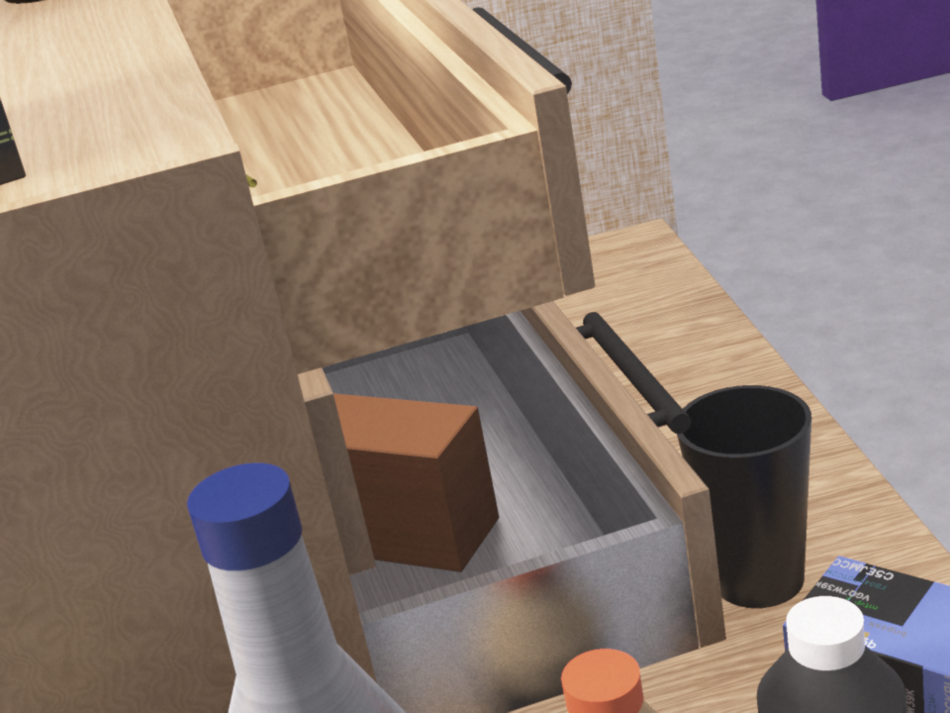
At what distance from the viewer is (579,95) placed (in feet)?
4.012

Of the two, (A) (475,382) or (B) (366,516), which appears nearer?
(B) (366,516)

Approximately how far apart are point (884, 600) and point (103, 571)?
0.359m

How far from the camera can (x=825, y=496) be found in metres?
0.905

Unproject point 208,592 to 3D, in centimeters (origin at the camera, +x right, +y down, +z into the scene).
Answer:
(-9.8, 8.6, 56.3)

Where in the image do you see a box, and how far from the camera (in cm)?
(420,478), 71.0 cm

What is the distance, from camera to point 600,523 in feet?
2.425

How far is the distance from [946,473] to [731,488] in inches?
62.18

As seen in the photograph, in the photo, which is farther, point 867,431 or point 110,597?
point 867,431

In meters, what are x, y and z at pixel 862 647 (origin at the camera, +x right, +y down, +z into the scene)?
(0.154, 0.115, 0.611)

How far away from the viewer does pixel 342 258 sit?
0.537 m

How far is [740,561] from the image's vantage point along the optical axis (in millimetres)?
811

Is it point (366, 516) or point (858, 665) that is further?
point (366, 516)

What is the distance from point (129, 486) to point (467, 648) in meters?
0.164

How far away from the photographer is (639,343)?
110.5 cm

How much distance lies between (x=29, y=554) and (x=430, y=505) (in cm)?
22.4

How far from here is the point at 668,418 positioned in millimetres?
741

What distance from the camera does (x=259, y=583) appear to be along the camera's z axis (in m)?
0.442
